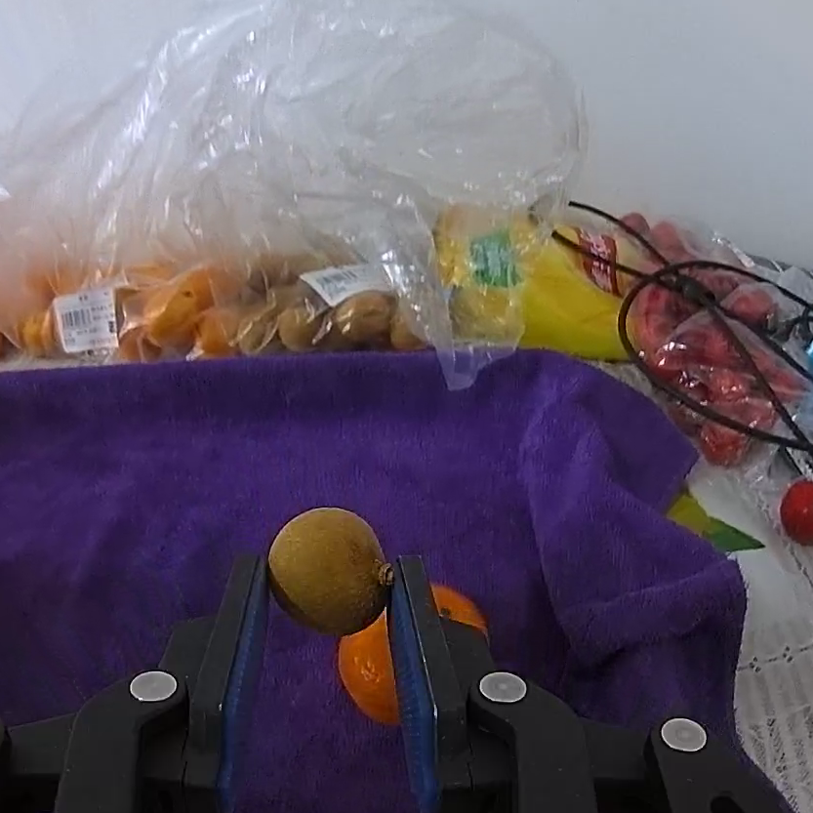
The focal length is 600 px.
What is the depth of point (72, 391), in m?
0.292
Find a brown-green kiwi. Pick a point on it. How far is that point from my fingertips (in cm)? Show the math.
Where the fingertips would meet: at (333, 585), depth ≈ 12.9 cm
Brown-green kiwi: at (329, 573), depth ≈ 11.0 cm
Ahead = object depth - fingertip depth = 11.0 - 12.9 = -1.9 cm
Right of the fingertips ≈ -0.1 cm
Down from the fingertips ≈ -0.8 cm
Distance = sqrt(ahead^2 + right^2 + down^2) = sqrt((-1.9)^2 + (-0.1)^2 + (-0.8)^2) = 2.1 cm
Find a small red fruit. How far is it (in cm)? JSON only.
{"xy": [806, 511], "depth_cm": 19.1}
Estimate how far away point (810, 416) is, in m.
0.215
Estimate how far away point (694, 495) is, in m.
0.223
